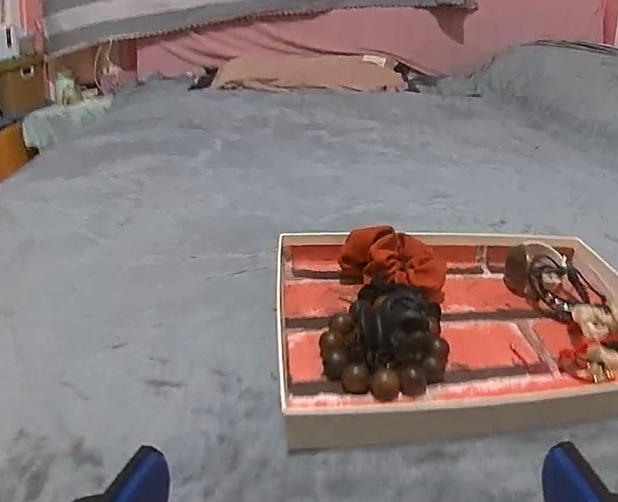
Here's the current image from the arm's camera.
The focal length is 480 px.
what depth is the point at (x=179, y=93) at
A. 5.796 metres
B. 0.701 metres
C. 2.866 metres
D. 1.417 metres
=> D
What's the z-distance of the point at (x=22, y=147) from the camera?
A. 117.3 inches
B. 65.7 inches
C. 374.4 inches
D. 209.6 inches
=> B
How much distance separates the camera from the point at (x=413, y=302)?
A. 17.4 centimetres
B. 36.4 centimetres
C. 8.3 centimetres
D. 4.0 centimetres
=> B
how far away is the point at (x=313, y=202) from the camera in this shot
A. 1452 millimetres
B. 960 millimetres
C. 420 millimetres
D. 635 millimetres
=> D
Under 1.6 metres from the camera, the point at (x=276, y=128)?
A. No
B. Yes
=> B
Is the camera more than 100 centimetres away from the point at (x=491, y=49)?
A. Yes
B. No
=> A
